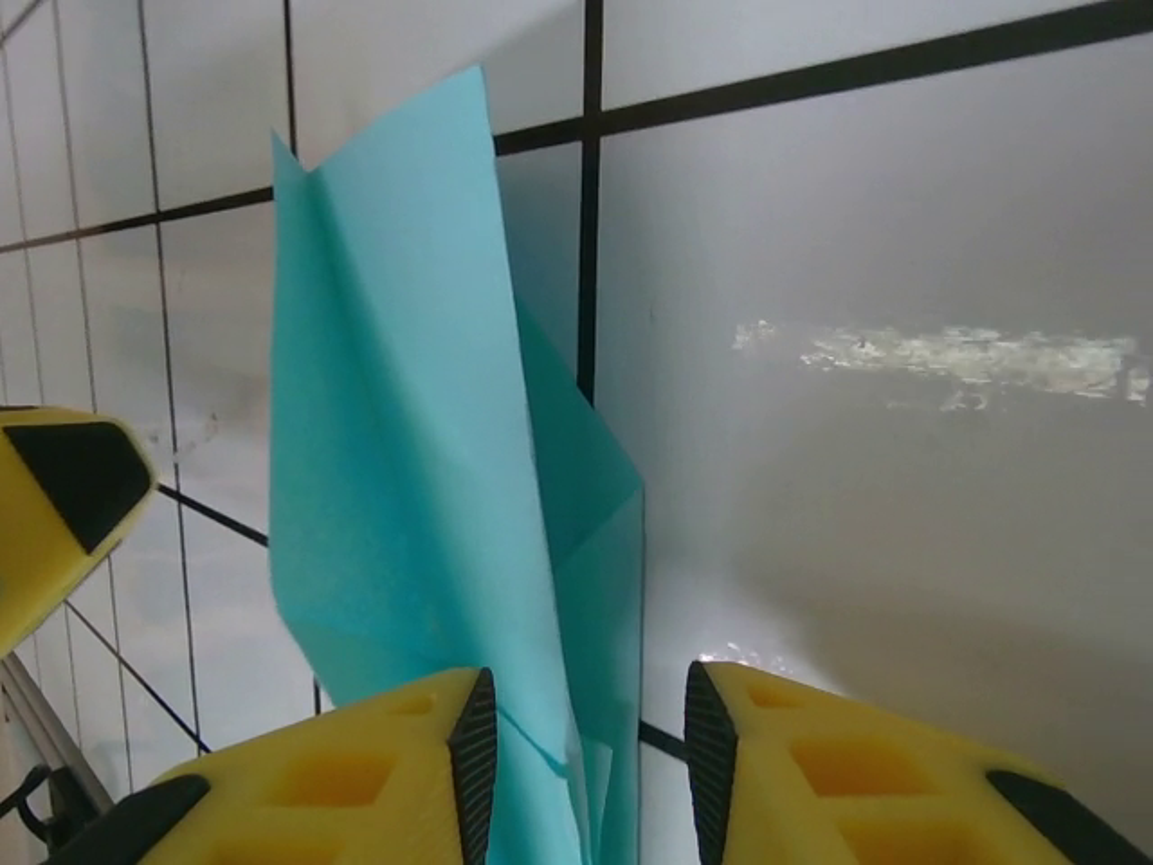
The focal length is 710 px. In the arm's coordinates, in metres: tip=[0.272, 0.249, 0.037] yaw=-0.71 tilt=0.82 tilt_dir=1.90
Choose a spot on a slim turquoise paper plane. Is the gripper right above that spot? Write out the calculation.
Slim turquoise paper plane: at (458, 500)
Where the gripper would land: (701, 647)
Gap right in the picture ≈ -0.030 m
Gap up in the picture ≈ 0.023 m
Picture right, in the arm's axes = (cos(yaw), sin(yaw)) = (cos(-0.71), sin(-0.71)) = (0.758, -0.652)
Picture up, in the arm's axes = (-sin(yaw), cos(yaw)) = (0.652, 0.758)
Move = gap right × picture right + gap up × picture up = -0.030 × (0.758, -0.652) + 0.023 × (0.652, 0.758) = (-0.008, 0.037) m
New position = tip + move = (0.272, 0.249) + (-0.008, 0.037) = (0.264, 0.286) m
Distance to move = √((-0.008)² + 0.037²) = 0.038 m
Lined up (within 0.02 m)? 0.038 ≥ 0.02, so no
